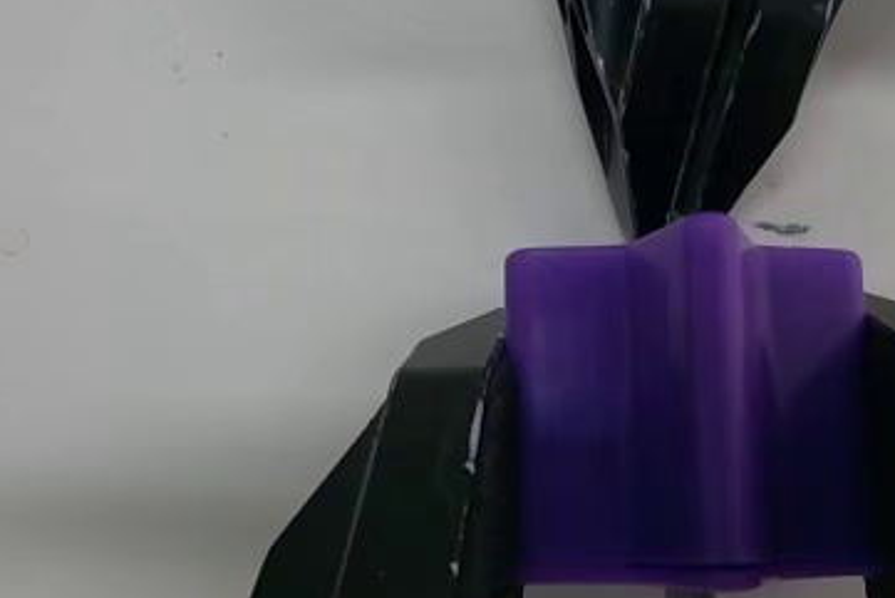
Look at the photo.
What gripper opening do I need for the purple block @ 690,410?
2.9 centimeters
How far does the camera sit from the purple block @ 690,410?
7.8 centimeters
